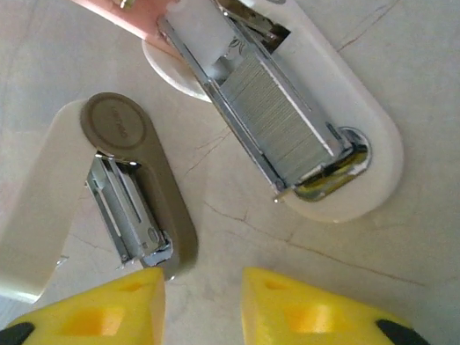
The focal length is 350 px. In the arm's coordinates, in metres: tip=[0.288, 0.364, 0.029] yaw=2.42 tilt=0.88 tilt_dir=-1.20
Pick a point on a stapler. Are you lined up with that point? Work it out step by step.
Stapler: at (340, 92)
Going straight down, the gripper lands at: (237, 269)
Error right in the image: about 0.034 m
Error up in the image: about 0.049 m
Image right, in the arm's axes = (cos(yaw), sin(yaw)) = (cos(2.42), sin(2.42)) = (-0.751, 0.661)
Image up, in the arm's axes = (-sin(yaw), cos(yaw)) = (-0.661, -0.751)
Move = error right * image right + error up * image up = 0.034 * (-0.751, 0.661) + 0.049 * (-0.661, -0.751) = (-0.058, -0.014) m
Goal = tip + move = (0.288, 0.364) + (-0.058, -0.014) = (0.230, 0.350) m
Distance to move = sqrt((-0.058)^2 + (-0.014)^2) = 0.060 m
Lined up (within 0.02 m)? 0.060 >= 0.02, so no
